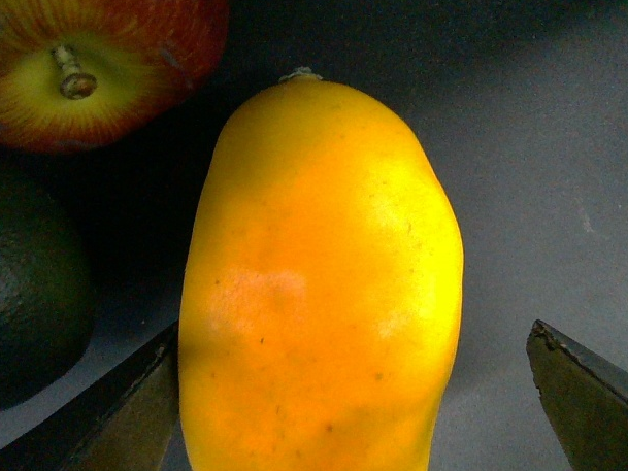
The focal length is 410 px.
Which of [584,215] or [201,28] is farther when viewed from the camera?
[584,215]

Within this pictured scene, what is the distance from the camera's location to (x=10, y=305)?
0.085m

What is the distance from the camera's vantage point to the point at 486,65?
13.3 centimetres

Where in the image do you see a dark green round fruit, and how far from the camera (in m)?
(28, 286), 0.087 m

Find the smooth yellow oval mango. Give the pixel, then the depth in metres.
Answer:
(318, 296), 0.074 metres

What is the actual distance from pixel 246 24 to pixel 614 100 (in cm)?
12.4

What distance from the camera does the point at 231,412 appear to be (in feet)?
0.255

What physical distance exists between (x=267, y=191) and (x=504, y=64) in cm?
10.3

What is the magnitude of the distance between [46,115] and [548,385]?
124mm

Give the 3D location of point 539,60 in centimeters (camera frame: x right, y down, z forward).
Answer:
(7.5, -5.8, 13.4)

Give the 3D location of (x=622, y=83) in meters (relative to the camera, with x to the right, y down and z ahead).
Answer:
(0.104, -0.051, 0.137)

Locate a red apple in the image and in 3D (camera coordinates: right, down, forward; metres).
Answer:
(99,59), at (-0.043, -0.035, 0.082)

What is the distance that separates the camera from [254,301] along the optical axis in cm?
7.5

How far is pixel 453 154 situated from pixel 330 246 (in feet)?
0.254

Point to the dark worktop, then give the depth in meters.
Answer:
(565, 141), 0.137 meters

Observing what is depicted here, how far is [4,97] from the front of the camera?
7.8cm

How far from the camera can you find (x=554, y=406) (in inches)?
3.49

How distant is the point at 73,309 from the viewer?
9.6 centimetres

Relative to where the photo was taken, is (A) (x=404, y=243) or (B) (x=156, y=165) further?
(B) (x=156, y=165)

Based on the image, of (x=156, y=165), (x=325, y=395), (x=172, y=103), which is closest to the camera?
(x=325, y=395)

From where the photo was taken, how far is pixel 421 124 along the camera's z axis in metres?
0.132
